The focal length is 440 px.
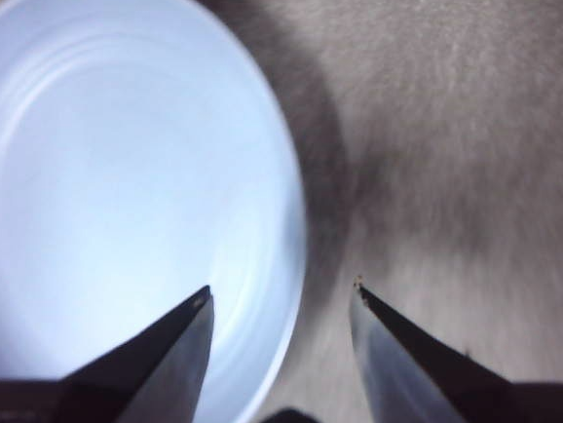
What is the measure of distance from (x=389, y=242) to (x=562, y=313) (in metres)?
0.059

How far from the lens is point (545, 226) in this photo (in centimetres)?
14.4

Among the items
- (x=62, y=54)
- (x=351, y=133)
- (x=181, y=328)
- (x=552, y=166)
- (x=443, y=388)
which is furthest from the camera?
(x=62, y=54)

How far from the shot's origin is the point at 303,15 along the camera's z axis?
6.69 inches

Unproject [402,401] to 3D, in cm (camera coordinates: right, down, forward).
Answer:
(2.5, 4.0, 9.2)

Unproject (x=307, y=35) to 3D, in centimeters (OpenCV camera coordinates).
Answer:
(1.0, -6.8, 17.0)

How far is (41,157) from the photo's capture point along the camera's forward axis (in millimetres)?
206

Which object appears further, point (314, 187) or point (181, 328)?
point (314, 187)

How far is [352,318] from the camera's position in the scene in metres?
0.127

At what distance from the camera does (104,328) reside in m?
0.194

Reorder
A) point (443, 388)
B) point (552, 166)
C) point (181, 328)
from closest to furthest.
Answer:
point (443, 388) → point (181, 328) → point (552, 166)

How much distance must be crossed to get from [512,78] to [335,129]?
61 millimetres

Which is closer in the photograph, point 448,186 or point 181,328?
point 181,328

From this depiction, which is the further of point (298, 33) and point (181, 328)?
point (298, 33)

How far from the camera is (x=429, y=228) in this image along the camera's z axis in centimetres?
15.6

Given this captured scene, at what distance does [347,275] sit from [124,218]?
0.328ft

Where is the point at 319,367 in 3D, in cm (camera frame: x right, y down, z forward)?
(1.5, 6.1, 17.1)

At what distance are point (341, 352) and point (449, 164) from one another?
8.0 centimetres

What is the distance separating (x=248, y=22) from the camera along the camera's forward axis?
0.178 metres

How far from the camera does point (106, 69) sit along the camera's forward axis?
0.194 meters

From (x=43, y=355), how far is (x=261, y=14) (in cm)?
17.7

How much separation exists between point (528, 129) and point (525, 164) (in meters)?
0.012

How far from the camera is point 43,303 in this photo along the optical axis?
204 mm
